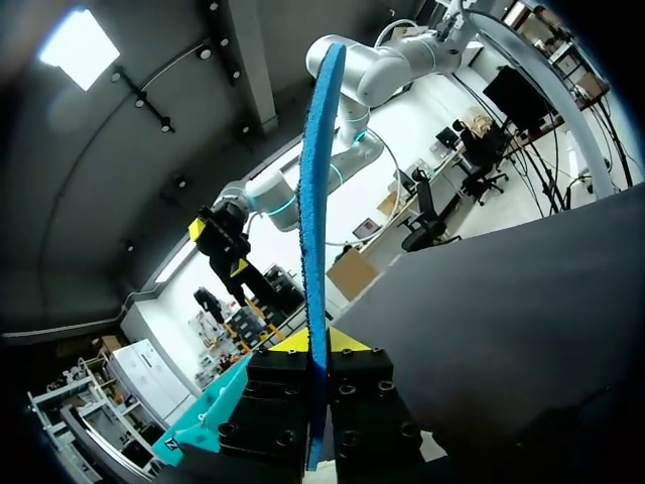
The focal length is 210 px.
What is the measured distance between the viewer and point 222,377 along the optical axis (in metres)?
0.597

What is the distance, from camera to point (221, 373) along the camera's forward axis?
2.530m

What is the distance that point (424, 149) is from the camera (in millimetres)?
3490

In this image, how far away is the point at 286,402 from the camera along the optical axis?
6.1 centimetres

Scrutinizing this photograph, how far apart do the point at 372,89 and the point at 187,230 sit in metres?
3.321

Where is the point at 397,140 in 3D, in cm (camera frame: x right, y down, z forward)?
(145.8, -202.1, 349.4)

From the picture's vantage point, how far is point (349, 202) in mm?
3300

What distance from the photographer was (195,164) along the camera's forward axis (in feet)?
8.876

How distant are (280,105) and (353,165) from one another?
321.5 centimetres

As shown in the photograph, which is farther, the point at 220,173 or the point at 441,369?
the point at 220,173

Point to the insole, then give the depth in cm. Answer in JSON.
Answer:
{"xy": [313, 222], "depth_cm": 6.8}

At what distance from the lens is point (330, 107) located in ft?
0.205

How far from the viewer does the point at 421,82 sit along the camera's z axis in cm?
333.0

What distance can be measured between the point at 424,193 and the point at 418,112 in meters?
2.852

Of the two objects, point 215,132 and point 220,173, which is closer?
point 215,132

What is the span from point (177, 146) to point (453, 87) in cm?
553.2

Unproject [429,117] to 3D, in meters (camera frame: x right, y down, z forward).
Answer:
(2.398, -2.852, 3.593)

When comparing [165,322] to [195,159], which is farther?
[165,322]
